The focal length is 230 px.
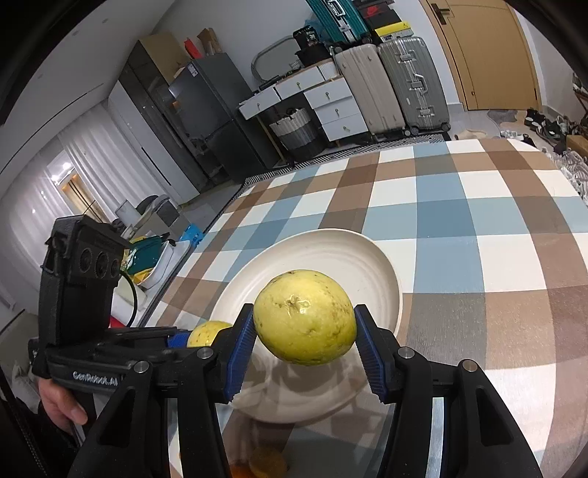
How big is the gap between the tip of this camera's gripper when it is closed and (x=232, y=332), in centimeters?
5.0

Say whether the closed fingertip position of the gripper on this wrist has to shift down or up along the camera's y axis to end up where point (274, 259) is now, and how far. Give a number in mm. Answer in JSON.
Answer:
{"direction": "up", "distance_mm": 31}

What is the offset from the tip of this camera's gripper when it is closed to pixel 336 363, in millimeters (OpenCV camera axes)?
(24, 48, 31)

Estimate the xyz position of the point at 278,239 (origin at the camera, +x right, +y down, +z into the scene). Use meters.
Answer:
(-0.038, -0.022, 0.327)

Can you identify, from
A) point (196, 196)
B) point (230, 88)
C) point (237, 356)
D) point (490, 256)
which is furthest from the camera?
point (196, 196)

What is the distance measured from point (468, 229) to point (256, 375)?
0.819 feet

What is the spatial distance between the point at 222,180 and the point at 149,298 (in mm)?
2294

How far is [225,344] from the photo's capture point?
8.3 cm

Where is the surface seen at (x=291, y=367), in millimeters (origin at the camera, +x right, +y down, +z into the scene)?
(-11, 96, 175)

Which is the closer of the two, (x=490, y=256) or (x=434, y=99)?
(x=490, y=256)

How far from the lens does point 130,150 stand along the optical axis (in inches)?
95.92

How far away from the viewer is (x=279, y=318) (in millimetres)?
96

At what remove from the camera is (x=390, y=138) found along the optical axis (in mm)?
1449

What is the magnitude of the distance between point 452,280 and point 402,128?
1.643m

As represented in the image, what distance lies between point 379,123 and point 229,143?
1.423 m

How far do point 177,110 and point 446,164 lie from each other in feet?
9.014

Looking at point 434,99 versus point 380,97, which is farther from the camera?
point 380,97

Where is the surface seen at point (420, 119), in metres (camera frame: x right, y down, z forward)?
(0.815, -0.951, 1.222)

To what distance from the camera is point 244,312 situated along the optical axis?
10.8 centimetres

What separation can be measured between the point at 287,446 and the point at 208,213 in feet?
8.038

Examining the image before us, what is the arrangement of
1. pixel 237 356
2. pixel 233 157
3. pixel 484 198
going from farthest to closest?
1. pixel 233 157
2. pixel 484 198
3. pixel 237 356

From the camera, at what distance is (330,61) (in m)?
1.166

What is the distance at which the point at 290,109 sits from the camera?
5.876ft

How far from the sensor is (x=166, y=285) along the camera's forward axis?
695 millimetres

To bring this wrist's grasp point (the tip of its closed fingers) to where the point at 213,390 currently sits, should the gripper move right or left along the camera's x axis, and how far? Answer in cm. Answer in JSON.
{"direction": "left", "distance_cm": 3.2}

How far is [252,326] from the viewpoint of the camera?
0.106 m
